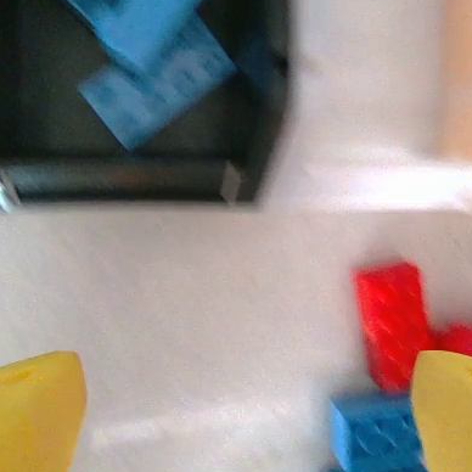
**Question:** The black container at pixel (10, 54) left or right of gripper?
**Answer:** Left.

**Question:** Determine whether the red lego at pixel (393, 316) must be displaced right or left in the image frame to align with the gripper.
**Answer:** Left.

**Question:** Is the blue brick at pixel (375, 428) sitting left or right of the black container at pixel (10, 54) in the photo?
**Answer:** Right.

**Question:** Judging by the image, which way, down or up, should the red lego at pixel (393, 316) go to reach the black container at pixel (10, 54)?
**Answer:** Up.

